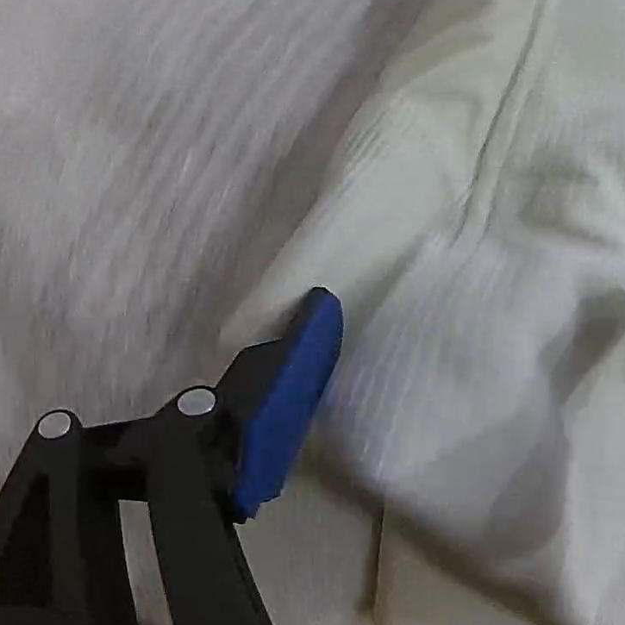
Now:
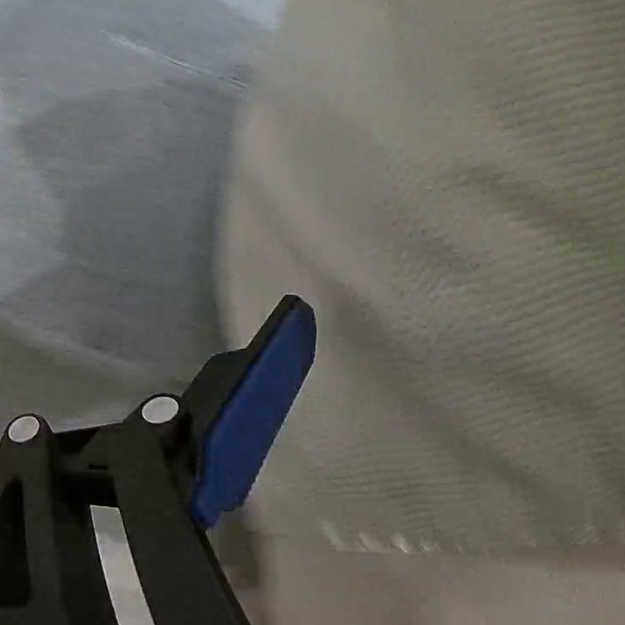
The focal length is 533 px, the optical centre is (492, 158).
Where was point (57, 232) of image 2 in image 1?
out of view
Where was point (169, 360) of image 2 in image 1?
out of view
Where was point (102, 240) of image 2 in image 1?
out of view
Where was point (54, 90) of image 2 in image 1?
out of view
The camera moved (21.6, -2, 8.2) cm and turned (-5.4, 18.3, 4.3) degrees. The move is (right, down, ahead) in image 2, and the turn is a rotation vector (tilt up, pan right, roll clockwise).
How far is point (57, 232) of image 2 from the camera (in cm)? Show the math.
In image 1: out of view, so can't triangulate
Estimated depth ≈ 15.7 cm
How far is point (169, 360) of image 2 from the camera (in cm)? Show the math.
In image 1: out of view, so can't triangulate
Estimated depth ≈ 16.5 cm
